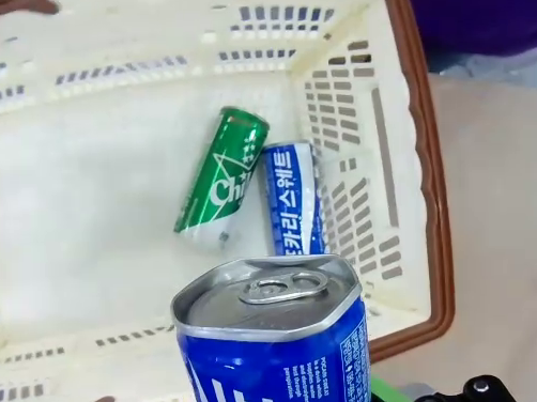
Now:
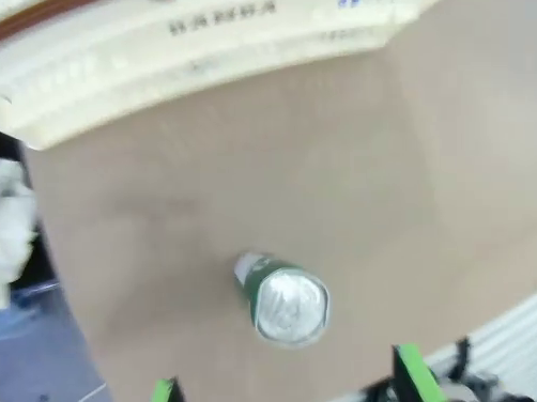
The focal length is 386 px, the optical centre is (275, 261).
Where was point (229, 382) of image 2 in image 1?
out of view
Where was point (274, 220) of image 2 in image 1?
out of view
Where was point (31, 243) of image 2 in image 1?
out of view
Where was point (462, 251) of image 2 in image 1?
out of view
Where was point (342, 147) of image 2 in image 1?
hidden
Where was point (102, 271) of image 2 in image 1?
out of view
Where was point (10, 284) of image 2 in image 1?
out of view
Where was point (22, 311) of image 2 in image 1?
out of view
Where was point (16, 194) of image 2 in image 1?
out of view
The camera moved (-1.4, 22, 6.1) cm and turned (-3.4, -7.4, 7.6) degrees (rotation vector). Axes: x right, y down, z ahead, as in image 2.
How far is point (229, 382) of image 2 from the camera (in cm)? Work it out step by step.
In image 1: out of view, so can't triangulate
Depth ≈ 38.1 cm
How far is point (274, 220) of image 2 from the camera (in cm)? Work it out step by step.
In image 1: out of view, so can't triangulate
Depth ≈ 36.8 cm
